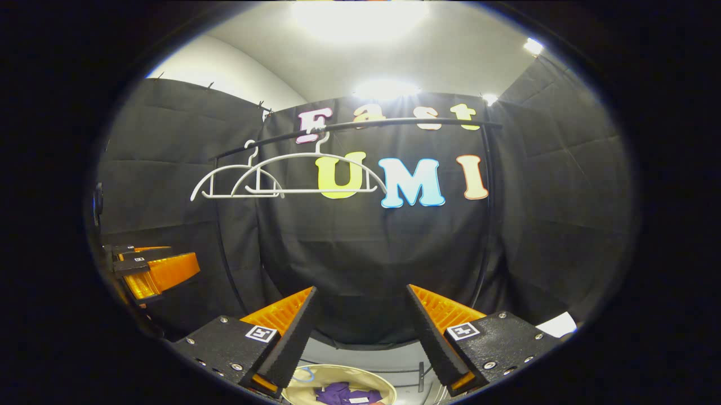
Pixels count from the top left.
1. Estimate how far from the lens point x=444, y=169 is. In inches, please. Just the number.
37.1
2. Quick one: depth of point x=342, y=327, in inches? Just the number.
34.1
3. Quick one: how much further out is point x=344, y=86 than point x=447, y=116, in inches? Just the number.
44.6
